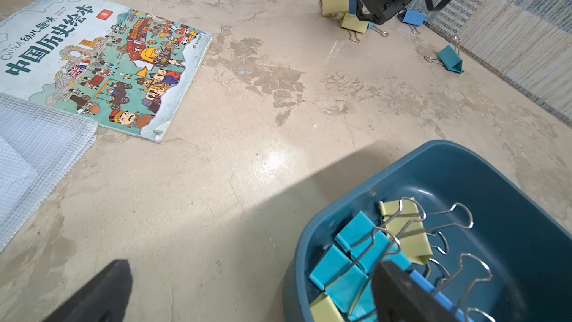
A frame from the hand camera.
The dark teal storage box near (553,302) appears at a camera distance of 8.3 inches.
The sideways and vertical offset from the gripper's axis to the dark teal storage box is 9.7 inches right and 5.0 inches down.
